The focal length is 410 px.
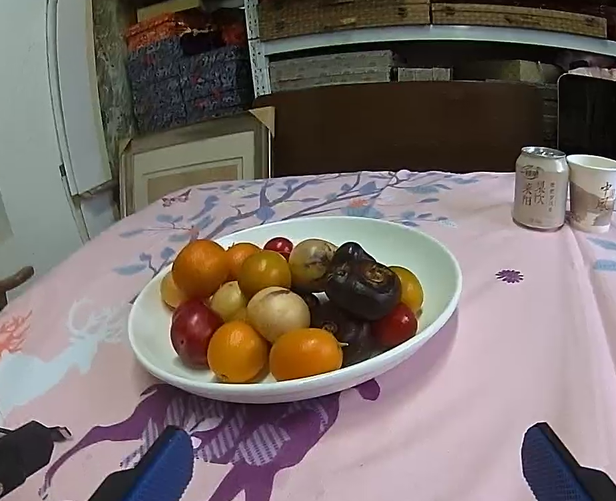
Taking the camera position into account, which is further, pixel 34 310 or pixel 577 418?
pixel 34 310

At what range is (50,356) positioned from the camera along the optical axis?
314 millimetres

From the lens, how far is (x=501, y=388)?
21.7cm

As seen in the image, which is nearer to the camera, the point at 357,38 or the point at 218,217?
the point at 218,217

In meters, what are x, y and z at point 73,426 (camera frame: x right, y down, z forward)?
(-0.172, 0.115, 0.239)

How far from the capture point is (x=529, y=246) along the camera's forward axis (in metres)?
0.388

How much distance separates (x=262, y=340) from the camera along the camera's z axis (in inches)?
9.59

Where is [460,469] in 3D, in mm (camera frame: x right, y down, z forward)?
(75, 108, 172)

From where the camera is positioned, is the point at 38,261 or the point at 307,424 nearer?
the point at 307,424

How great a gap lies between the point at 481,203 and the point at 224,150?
3.272 feet

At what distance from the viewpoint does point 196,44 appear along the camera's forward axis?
1.460 meters

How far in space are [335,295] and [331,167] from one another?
1.054 meters

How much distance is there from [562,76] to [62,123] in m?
1.593

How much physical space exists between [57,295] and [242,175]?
0.951 meters

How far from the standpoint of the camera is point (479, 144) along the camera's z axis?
3.598 feet

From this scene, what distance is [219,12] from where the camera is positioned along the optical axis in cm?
163.0

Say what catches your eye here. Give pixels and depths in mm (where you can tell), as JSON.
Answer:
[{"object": "white bowl", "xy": [443, 284]}, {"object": "drink can", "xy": [540, 188], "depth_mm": 402}, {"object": "red plum", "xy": [196, 324], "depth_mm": 259}]

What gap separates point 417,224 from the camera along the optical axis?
1.524ft
